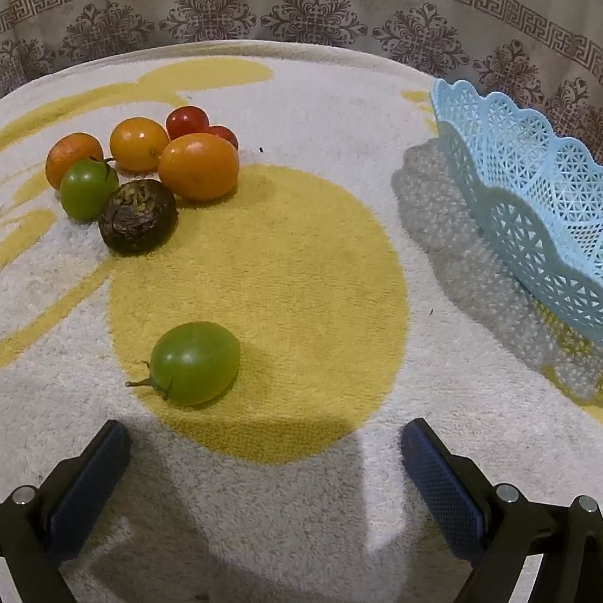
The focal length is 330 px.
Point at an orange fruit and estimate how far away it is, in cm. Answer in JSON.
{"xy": [198, 167], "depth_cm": 14.5}
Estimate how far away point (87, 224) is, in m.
0.159
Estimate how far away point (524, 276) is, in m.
0.110
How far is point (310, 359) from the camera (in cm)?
12.1
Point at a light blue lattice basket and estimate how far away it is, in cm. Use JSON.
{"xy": [517, 167], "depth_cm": 17.1}
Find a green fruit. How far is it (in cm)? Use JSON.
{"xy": [195, 358], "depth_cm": 9.9}
